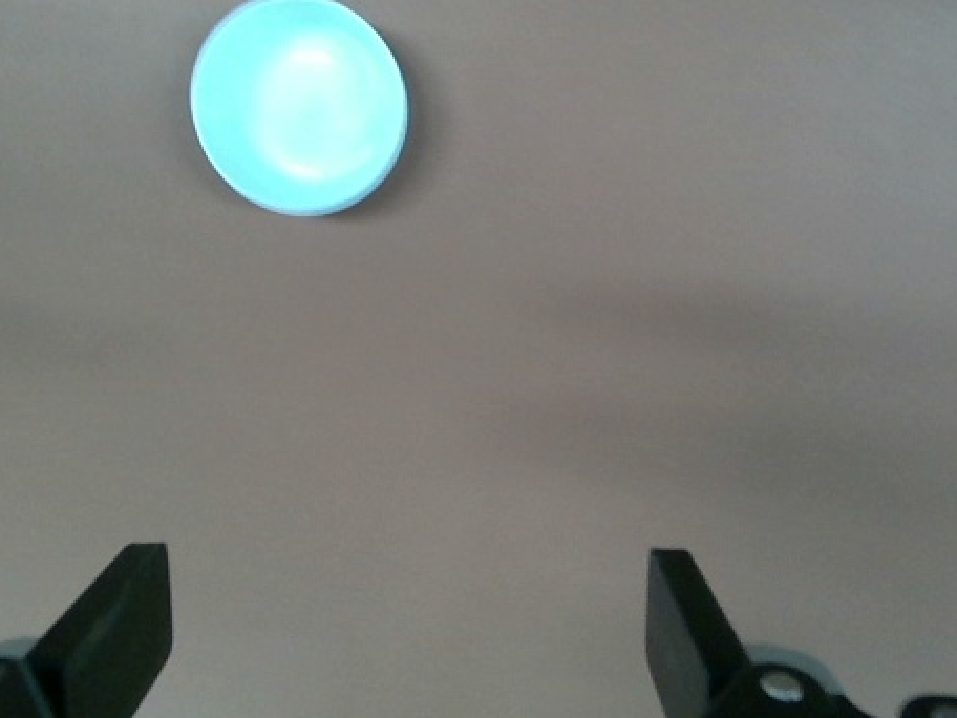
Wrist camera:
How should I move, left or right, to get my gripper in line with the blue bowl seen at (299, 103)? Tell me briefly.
Left, judging by the image.
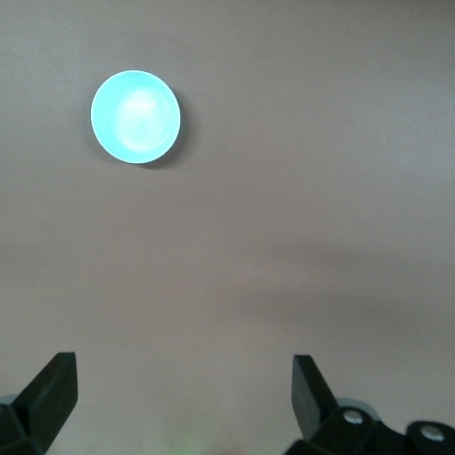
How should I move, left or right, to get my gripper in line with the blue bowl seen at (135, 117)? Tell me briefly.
Left, judging by the image.
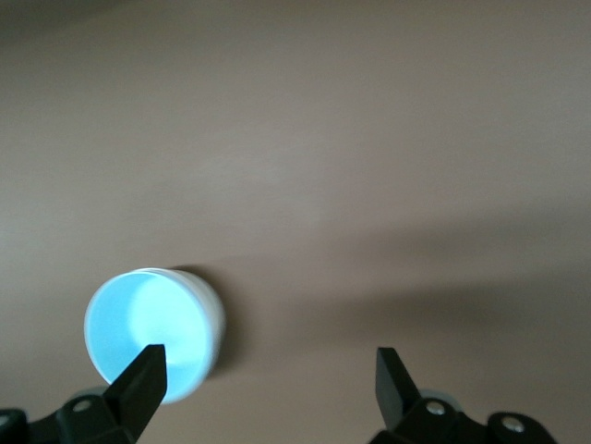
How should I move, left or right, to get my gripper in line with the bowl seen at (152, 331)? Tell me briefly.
Left, judging by the image.
